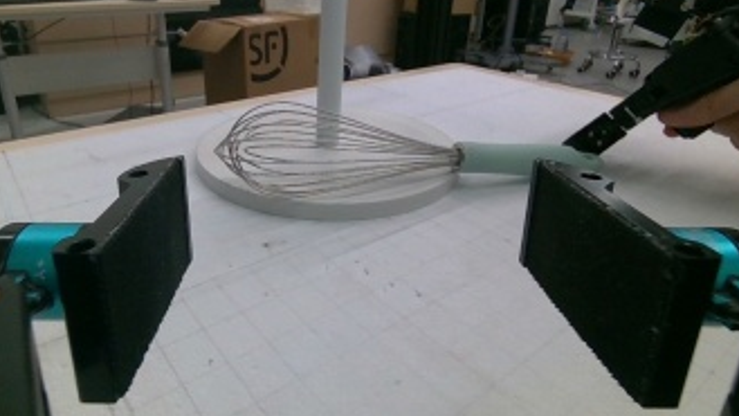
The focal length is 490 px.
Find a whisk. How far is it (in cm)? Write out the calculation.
Location: (302, 151)
Endpoints: (214, 149), (573, 149)
Apparent size = 573 - 214 = 359 px
Actual size ≈ 28.4 cm
Distance from the camera = focal length × actual size / apparent size = 490 × 28.4 / 359 = 38.8 cm
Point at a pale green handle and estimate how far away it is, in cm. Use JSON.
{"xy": [506, 158], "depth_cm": 35.6}
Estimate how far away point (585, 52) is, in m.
3.726
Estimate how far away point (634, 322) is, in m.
0.073
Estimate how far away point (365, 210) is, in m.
0.307
